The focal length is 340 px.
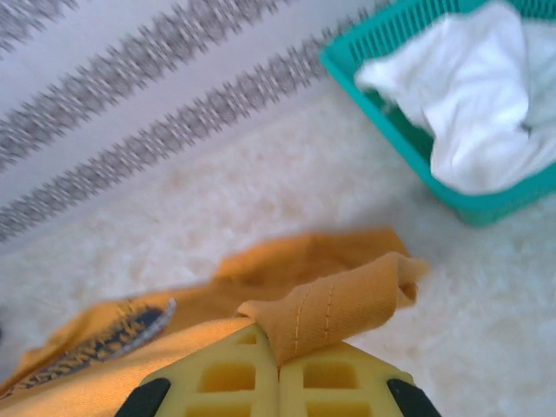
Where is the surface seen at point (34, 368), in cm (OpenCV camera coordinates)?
(-36.8, 23.6, 51.0)

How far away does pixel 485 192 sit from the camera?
26.8 centimetres

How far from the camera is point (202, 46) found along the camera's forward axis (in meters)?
0.518

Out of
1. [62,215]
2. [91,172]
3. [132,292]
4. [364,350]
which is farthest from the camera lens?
[62,215]

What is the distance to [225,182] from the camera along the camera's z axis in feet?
1.942

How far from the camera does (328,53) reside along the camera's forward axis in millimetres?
490

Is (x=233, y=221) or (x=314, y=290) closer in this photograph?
(x=314, y=290)

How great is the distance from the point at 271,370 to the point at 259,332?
1.7cm

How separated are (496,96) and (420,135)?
6.28 inches

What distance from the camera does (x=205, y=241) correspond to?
1.745ft

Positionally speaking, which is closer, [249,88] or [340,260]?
[340,260]

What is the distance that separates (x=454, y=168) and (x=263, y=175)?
1.062 ft

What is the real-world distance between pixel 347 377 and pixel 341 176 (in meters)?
0.429

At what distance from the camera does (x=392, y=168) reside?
454 mm

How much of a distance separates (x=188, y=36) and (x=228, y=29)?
0.059 m

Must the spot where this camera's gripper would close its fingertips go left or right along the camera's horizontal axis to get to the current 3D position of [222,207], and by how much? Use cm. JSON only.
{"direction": "left", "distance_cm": 9.1}

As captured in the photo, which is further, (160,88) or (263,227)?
(160,88)

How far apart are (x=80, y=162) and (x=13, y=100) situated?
0.140 meters

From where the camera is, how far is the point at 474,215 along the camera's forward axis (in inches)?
12.32

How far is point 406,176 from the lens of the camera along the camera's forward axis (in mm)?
437

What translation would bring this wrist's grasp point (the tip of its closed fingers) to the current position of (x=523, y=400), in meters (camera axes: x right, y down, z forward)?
(0.194, 0.115, 0.175)

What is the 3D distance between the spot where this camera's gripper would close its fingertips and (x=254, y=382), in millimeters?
31

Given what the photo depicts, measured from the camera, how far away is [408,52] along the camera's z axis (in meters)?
0.427

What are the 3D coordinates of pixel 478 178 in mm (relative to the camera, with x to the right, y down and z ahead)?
(161, -27, 273)

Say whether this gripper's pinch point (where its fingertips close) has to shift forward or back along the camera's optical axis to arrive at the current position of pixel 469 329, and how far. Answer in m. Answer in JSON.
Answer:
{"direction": "forward", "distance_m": 0.219}

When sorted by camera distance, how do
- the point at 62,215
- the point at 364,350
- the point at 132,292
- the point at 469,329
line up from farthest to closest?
1. the point at 62,215
2. the point at 132,292
3. the point at 364,350
4. the point at 469,329

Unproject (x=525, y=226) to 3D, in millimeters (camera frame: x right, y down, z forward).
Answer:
(249, 14, 341)
